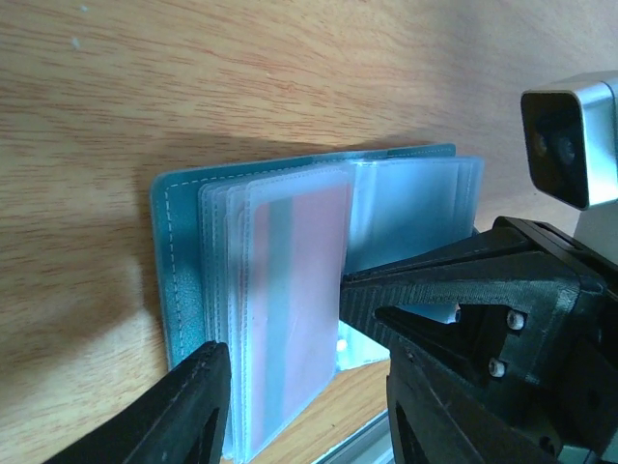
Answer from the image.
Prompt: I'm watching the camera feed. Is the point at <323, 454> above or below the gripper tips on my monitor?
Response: The point at <323, 454> appears below the gripper tips in the frame.

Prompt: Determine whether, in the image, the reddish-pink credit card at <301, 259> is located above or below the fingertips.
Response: The reddish-pink credit card at <301, 259> appears above the fingertips in the image.

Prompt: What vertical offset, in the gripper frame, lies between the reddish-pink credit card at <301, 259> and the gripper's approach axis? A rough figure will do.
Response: In gripper coordinates, the vertical delta from the gripper's pointing axis to the reddish-pink credit card at <301, 259> is 1 centimetre up.

